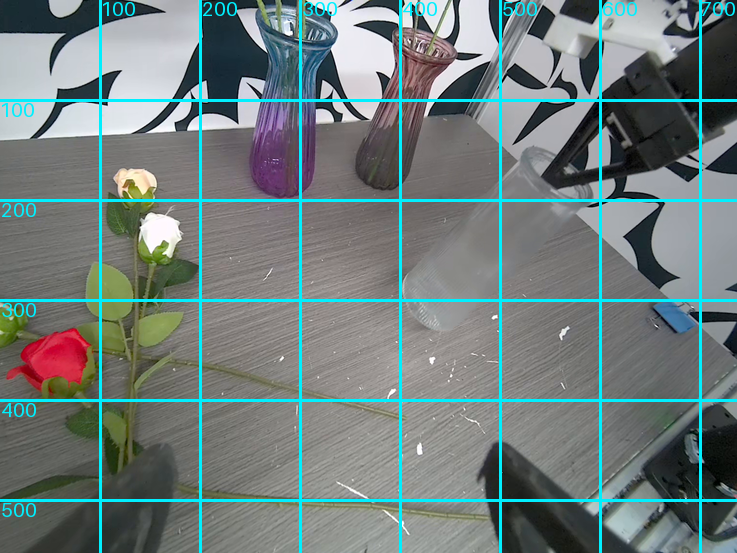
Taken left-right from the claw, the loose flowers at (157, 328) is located 187 millimeters left.
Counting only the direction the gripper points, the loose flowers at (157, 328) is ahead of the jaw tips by 246 millimeters.
